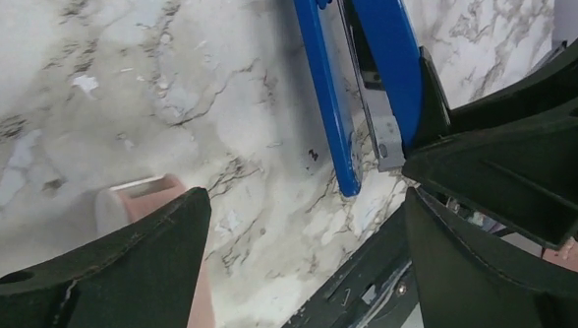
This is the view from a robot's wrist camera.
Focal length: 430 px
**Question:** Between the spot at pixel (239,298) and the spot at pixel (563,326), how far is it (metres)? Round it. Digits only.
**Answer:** 0.20

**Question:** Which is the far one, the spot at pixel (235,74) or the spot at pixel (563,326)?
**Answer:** spot at pixel (235,74)

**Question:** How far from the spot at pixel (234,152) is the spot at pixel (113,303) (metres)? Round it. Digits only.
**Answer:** 0.13

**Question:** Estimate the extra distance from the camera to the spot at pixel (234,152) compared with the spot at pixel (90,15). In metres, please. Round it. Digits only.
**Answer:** 0.06

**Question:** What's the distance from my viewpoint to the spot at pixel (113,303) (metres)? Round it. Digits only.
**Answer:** 0.08

